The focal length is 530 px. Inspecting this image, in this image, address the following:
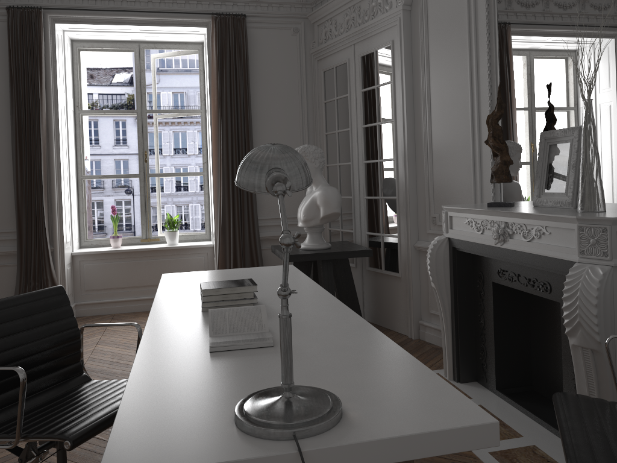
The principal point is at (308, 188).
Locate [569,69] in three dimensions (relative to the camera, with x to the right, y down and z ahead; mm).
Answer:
(1405, -642, 2871)

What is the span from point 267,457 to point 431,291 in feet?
11.0

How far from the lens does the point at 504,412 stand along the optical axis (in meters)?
2.99

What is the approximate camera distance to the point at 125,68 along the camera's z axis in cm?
879

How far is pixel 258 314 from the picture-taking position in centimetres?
208

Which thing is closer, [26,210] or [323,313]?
[323,313]

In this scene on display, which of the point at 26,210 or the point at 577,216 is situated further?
the point at 26,210

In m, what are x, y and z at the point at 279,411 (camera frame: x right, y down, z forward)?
(-0.07, 0.53, 1.27)

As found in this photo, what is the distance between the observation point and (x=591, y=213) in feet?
7.88

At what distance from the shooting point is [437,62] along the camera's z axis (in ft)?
13.6

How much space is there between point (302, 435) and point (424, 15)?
147 inches

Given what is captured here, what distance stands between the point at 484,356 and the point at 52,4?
5008 mm

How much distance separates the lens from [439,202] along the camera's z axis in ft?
13.8

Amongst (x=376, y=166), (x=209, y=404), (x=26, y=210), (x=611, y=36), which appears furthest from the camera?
(x=26, y=210)

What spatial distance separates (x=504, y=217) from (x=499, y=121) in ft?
3.06

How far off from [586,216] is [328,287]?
101 inches

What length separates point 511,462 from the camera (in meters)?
2.46

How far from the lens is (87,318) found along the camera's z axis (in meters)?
5.56

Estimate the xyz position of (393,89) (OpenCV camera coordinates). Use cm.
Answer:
(72, -84, 455)

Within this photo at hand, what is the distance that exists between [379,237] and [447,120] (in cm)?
130

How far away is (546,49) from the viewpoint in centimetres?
305

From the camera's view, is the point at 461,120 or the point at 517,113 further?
the point at 461,120

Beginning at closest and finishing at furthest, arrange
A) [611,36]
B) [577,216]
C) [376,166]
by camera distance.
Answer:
[577,216] < [611,36] < [376,166]
